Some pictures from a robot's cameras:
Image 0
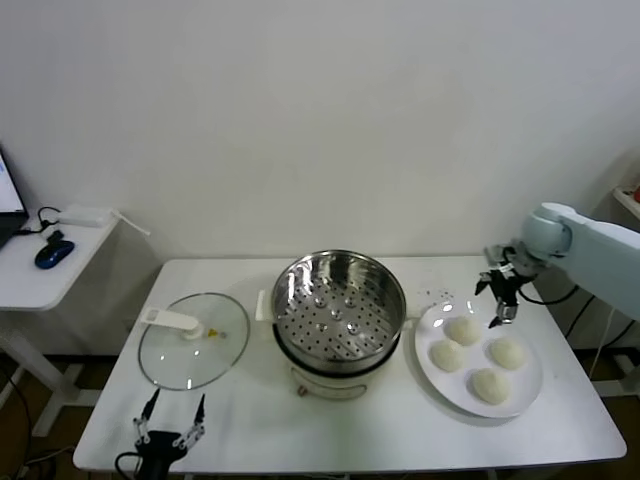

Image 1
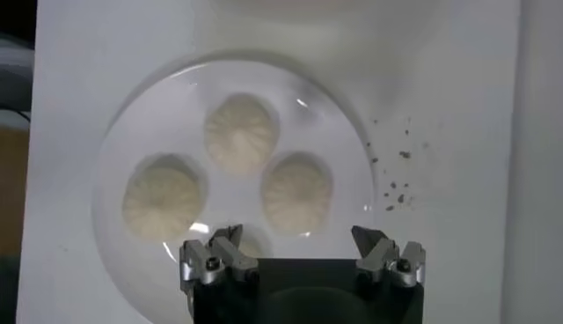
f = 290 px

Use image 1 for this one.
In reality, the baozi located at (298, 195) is 8.2 cm wide.
